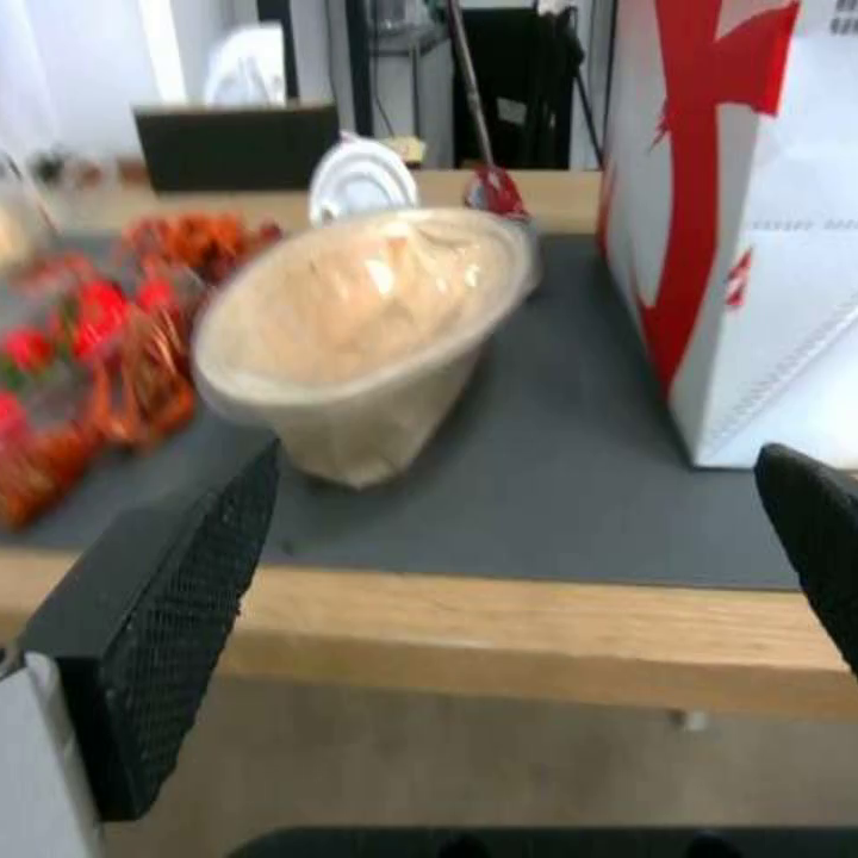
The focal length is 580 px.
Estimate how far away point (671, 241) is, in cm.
31.3
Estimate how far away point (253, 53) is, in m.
0.716
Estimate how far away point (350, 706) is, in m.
1.128
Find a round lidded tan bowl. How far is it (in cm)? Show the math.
Location: (356, 327)
Opposite edges: (267, 252), (464, 386)
Size in the image = √((464 - 267)² + (386 - 252)²) = 238 px
Real size ≈ 13.1 cm
Depth = focal length × real size / size in the image = 580 × 13.1 / 238 = 31.9 cm
